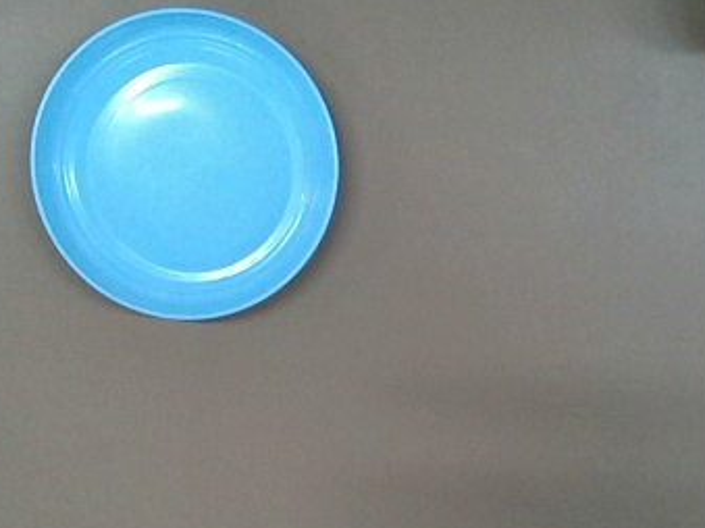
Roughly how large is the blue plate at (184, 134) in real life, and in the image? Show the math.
Physical span ~ 19.8 cm
Edge pixels: (74, 54), (293, 273)
Span in the image = sqrt((293 - 74)**2 + (273 - 54)**2) = 310 px
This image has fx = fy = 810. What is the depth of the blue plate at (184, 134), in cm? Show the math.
Depth = focal length * physical span / span in the image = 810 * 19.8 / 310 = 51.7 cm
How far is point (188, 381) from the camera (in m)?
0.57
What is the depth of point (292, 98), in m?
0.53
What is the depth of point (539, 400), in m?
0.58
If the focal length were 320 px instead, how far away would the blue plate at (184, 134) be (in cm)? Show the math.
Depth = focal length * physical span / span in the image = 320 * 19.8 / 310 = 20.4 cm
